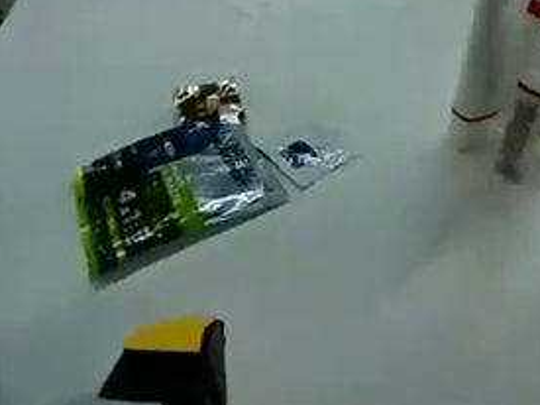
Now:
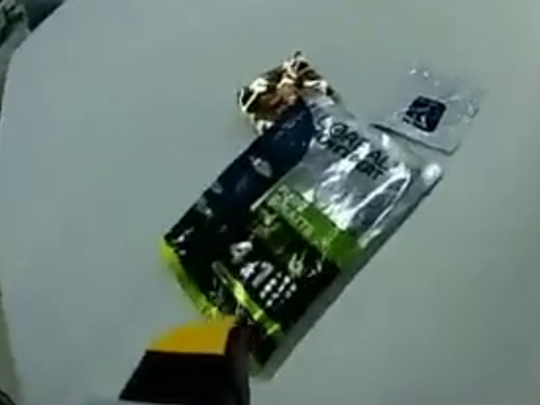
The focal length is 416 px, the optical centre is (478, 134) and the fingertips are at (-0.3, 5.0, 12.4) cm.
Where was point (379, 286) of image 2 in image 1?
[204, 257]
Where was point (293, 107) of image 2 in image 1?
[210, 115]
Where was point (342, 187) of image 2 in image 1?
[212, 182]
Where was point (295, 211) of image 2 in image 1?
[175, 184]
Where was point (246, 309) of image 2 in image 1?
[111, 236]
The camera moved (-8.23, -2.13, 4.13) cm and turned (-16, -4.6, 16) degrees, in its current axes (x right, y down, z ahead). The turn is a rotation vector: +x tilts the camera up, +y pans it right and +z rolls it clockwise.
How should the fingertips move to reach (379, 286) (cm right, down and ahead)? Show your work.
In image 1: (204, 257)
Lens distortion: too large to triangulate
Estimated depth ≈ 20.0 cm
Right of the camera ≈ -5.1 cm
Down from the camera ≈ 7.8 cm
From the fingertips = (right, down, depth) - fingertips = (-5.1, 7.8, 20.0) - (-0.3, 5.0, 12.4) = (-4.8, 2.8, 7.6) cm
Between the fingers? no
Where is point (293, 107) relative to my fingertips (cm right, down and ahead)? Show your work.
In image 1: (210, 115)
Lens distortion: too large to triangulate
Estimated depth ≈ 27.0 cm
Right of the camera ≈ -12.9 cm
Down from the camera ≈ -1.9 cm
From the fingertips = (right, down, depth) - fingertips = (-12.9, -1.9, 27.0) - (-0.3, 5.0, 12.4) = (-12.6, -6.9, 14.6) cm
Between the fingers? no
